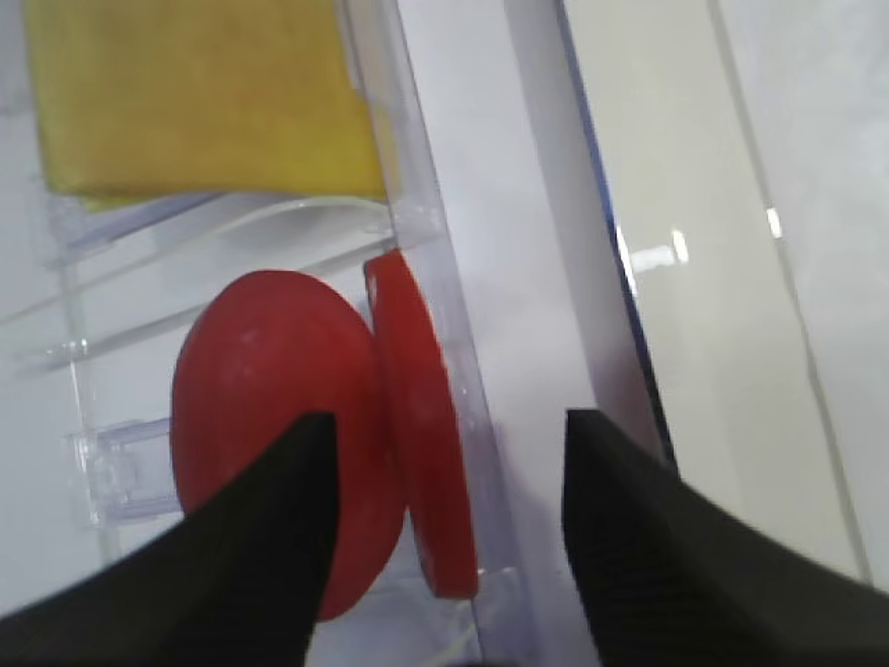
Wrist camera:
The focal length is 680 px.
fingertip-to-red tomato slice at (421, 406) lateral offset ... 0.6 cm to the left.
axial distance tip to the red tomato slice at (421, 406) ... 1.8 cm.
